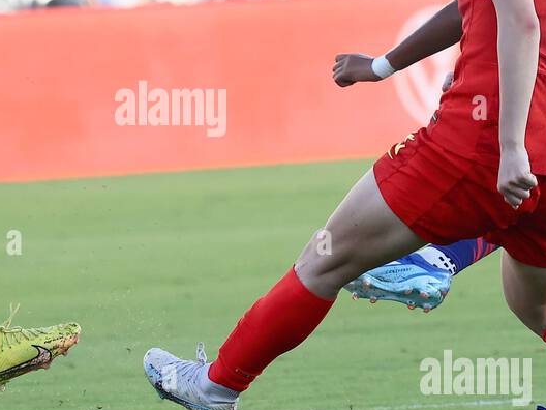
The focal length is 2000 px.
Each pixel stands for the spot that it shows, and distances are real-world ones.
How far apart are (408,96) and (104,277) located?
4953 mm

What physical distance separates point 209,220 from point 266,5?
2.70 metres

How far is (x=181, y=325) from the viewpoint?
958 cm

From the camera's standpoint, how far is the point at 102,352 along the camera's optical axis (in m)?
9.37

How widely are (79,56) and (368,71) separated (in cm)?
941

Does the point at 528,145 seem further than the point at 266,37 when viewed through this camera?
No

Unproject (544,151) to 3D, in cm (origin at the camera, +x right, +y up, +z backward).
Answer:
(73, 14, -540)

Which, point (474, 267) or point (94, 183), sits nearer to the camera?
point (474, 267)

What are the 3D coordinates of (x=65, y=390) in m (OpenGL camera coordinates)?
(-0.86, -0.77, -8.27)

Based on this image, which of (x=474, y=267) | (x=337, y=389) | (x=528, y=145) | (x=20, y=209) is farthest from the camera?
(x=20, y=209)

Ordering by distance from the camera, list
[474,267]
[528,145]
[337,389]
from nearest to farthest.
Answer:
1. [528,145]
2. [337,389]
3. [474,267]

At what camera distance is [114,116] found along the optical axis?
15586mm

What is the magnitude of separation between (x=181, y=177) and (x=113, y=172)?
56 centimetres

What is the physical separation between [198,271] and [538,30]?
653cm

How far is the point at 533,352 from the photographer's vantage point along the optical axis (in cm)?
877

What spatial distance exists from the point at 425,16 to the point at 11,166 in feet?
11.3

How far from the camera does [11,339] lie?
228 inches

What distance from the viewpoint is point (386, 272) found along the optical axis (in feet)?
20.3

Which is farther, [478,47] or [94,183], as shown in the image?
[94,183]

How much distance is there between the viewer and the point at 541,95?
541cm

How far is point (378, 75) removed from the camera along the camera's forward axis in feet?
20.0

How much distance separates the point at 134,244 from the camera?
12.8 metres

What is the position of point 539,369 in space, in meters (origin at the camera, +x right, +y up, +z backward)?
(1.09, -0.67, -8.30)
